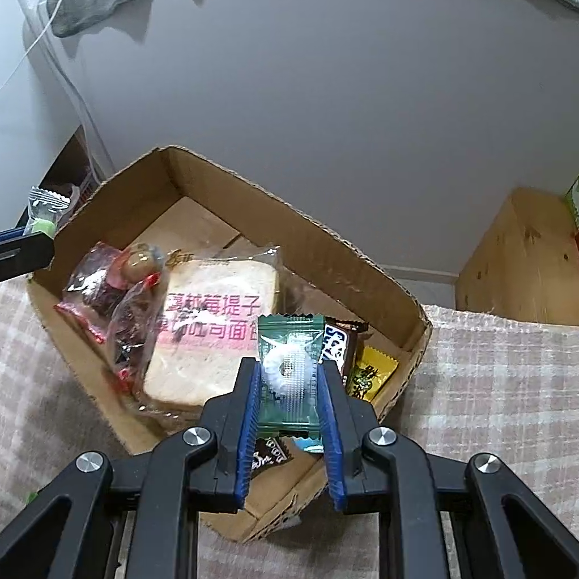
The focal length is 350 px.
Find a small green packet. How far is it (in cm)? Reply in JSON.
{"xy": [289, 341], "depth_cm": 12.5}
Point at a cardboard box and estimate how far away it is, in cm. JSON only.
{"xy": [170, 200], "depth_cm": 30.9}
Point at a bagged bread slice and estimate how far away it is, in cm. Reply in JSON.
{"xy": [214, 302], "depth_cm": 21.8}
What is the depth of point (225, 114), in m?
0.60
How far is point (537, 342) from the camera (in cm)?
22.5
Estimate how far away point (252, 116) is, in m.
0.60
